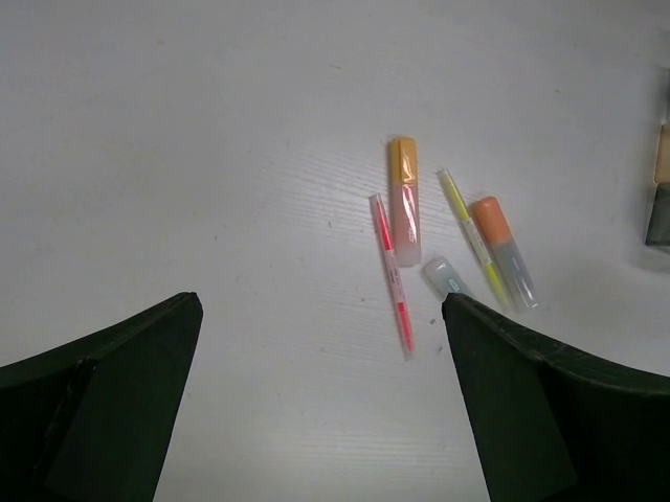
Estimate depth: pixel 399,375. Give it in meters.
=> Approximately 0.366 m.
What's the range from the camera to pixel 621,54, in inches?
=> Depth: 18.1 in.
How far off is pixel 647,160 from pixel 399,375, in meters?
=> Roughly 0.376 m in a straight line.
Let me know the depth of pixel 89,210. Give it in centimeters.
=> Approximately 31.6 cm.
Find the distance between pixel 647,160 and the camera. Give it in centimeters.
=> Close to 45.7 cm.
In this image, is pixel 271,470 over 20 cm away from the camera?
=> yep
